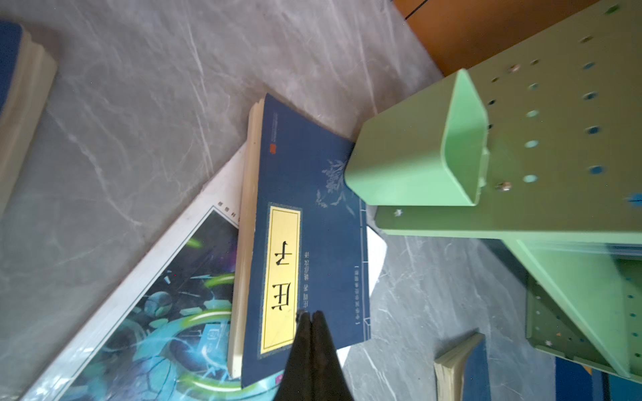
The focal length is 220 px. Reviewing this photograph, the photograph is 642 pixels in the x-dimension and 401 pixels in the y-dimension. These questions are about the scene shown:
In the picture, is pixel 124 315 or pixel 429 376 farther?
pixel 429 376

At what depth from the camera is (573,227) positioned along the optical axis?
0.133 m

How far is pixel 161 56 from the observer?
0.164 m

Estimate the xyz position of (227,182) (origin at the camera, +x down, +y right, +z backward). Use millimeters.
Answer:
(-10, -67, -176)

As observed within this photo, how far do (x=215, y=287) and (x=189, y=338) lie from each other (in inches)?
1.27

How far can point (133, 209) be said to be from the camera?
14.7 centimetres

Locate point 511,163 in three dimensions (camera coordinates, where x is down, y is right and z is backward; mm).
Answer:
(-24, 156, -176)

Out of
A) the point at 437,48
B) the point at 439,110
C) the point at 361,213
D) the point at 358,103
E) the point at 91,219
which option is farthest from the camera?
the point at 437,48

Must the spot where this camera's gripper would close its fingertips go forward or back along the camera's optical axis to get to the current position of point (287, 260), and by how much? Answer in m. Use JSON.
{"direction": "forward", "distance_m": 0.078}

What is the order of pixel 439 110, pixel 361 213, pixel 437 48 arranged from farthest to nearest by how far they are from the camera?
pixel 437 48
pixel 361 213
pixel 439 110

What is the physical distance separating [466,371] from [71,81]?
1.558 ft

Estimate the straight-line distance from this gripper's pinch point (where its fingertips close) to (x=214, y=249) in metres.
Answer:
0.103

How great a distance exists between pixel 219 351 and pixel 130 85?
0.603 feet

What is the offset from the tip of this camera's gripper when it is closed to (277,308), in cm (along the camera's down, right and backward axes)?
(2.4, -2.5, -6.7)

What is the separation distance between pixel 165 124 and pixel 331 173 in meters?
0.139

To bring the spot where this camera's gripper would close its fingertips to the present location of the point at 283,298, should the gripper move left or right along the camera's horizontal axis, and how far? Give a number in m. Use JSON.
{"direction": "left", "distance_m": 0.021}

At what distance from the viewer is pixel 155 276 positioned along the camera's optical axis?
147mm

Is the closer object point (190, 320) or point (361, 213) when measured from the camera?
point (190, 320)

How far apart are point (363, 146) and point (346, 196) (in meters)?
0.050

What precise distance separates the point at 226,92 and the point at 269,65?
0.052m

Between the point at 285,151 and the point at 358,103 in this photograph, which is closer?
the point at 285,151

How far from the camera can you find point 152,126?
15.7 centimetres

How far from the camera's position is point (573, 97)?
6.49 inches

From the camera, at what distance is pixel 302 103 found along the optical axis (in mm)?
228

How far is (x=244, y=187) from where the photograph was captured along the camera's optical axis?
6.82 inches

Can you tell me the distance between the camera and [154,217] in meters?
0.152

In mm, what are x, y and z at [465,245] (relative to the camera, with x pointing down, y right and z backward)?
(75, 256, -375)
